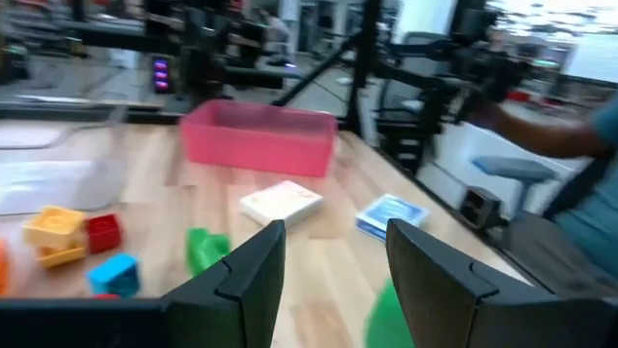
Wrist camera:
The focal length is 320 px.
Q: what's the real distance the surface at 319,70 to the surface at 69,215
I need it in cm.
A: About 58 centimeters.
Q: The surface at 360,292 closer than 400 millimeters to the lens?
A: Yes.
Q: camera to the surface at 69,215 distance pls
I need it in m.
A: About 0.29 meters.
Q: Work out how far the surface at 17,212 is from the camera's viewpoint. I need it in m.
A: About 0.34 meters.
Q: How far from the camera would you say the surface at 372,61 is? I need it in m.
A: About 0.73 meters.
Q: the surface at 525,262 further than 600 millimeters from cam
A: No.
